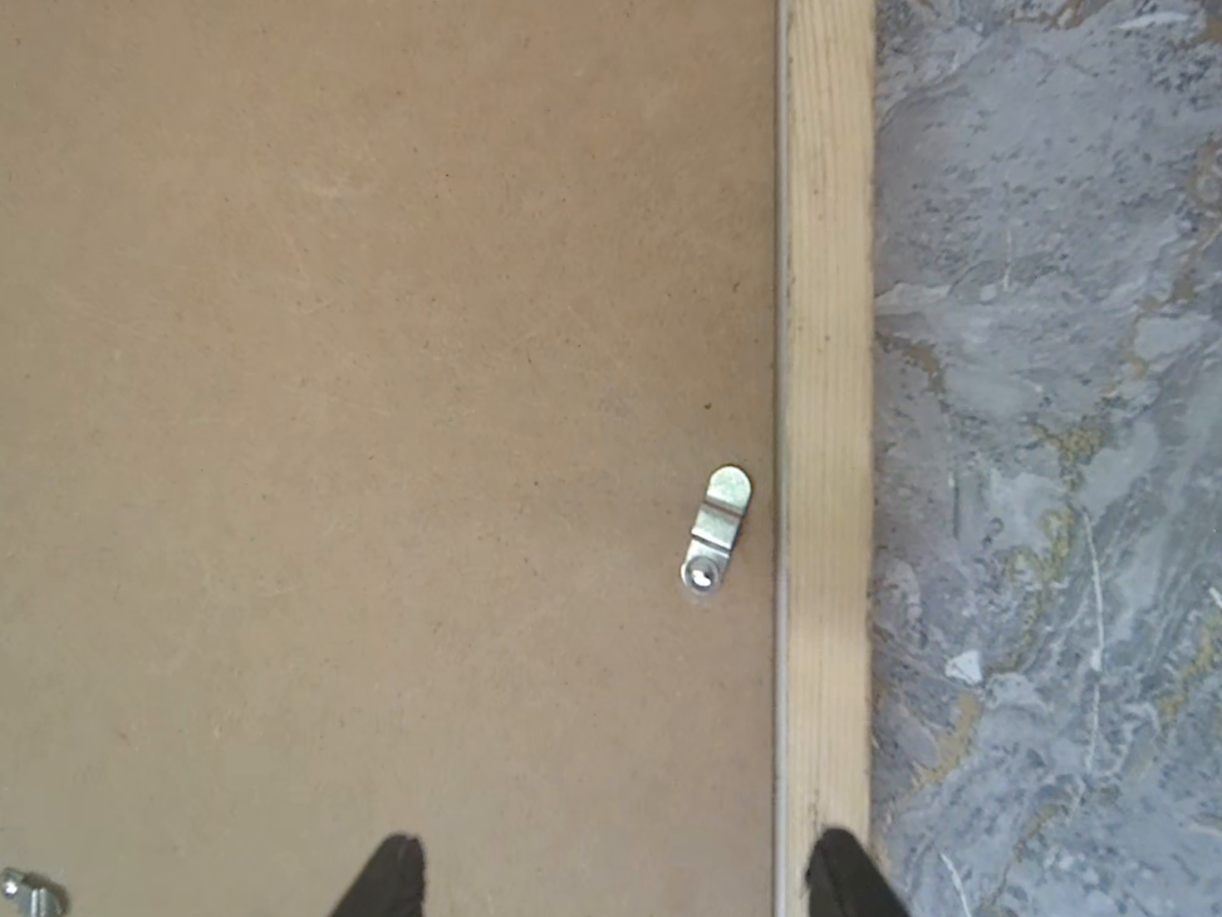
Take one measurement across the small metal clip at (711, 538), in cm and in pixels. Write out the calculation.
True size: about 2.5 cm
Opposite edges: (693, 593), (736, 467)
Size in the image = sqrt((736 - 693)^2 + (593 - 467)^2) = 133 px
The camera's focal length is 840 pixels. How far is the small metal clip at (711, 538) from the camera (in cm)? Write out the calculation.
Distance = focal length * true size / size in the image = 840 * 2.5 / 133 = 15.8 cm
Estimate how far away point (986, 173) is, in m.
0.150
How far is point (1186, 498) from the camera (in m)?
0.142
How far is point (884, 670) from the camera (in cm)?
15.9
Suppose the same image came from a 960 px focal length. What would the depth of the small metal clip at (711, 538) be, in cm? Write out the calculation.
Distance = focal length * true size / size in the image = 960 * 2.5 / 133 = 18.0 cm
